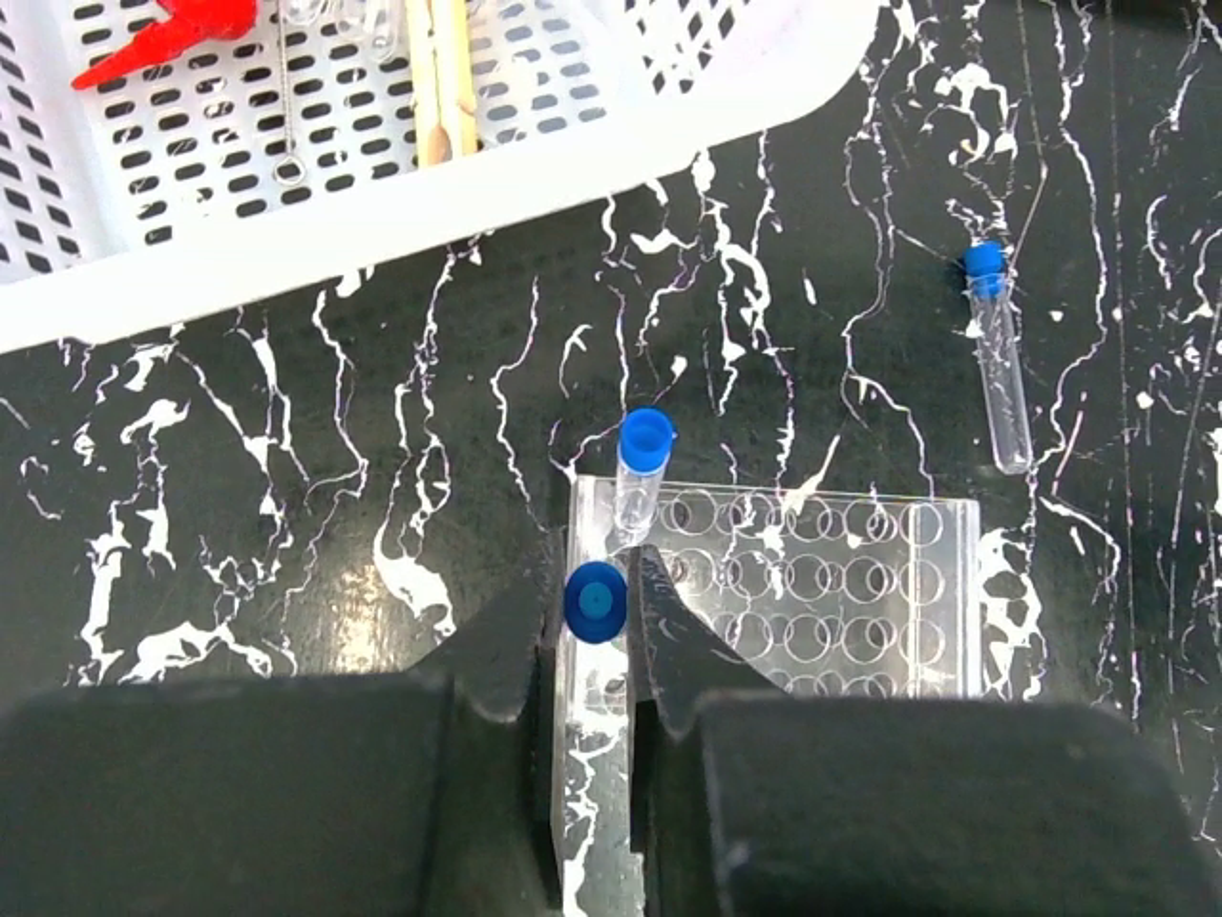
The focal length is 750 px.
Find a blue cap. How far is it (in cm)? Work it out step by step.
Pixel: (646, 430)
Edge pixels: (647, 409), (647, 472)
Apparent size = 472 − 409 = 63 px
True size ≈ 1.6 cm
Depth = focal length × true size / apparent size = 750 × 1.6 / 63 = 19.0 cm
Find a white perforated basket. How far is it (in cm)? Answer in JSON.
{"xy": [138, 182], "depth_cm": 25.5}
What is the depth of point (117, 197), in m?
0.25
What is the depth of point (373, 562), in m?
0.25
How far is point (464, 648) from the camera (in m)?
0.09
